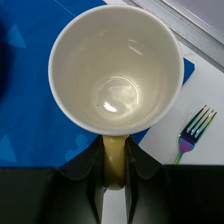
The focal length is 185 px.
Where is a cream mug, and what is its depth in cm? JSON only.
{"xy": [115, 70], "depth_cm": 14.6}
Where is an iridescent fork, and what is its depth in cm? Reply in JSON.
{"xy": [192, 133], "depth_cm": 22.9}
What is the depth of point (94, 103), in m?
0.147
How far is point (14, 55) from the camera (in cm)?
23.2
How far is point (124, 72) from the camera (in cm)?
14.6
